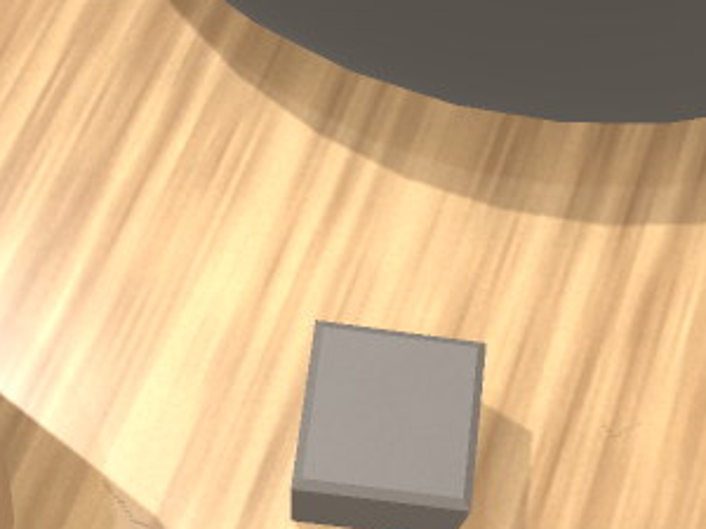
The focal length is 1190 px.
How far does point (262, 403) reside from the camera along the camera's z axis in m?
0.175

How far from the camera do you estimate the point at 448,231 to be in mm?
187

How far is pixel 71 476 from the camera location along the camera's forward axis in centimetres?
16.9

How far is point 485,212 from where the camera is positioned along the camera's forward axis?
0.189 metres

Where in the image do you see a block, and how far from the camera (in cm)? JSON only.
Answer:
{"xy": [389, 431], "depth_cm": 15.0}

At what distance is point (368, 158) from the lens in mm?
192

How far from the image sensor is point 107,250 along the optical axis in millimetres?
183

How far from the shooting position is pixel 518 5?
0.195 metres

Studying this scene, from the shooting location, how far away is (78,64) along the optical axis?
196 mm
